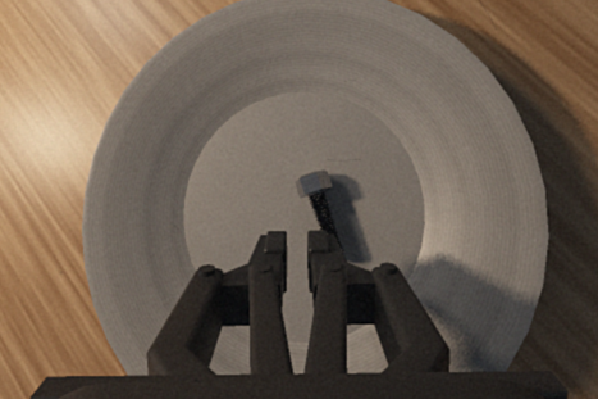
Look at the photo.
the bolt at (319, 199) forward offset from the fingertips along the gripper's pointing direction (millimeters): 28
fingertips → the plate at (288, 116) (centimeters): 7
